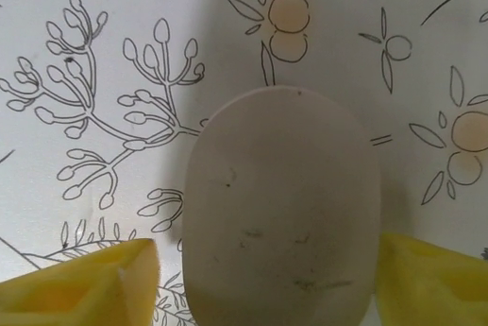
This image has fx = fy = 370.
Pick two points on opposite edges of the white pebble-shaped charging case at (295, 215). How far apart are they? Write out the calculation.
True span ≈ 3.9 cm
Endpoints: (182, 215), (379, 215)
Span in pixels = 379 - 182 = 197 px
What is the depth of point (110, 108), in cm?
9.6
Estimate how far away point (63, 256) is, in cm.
10.0
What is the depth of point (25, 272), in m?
0.101
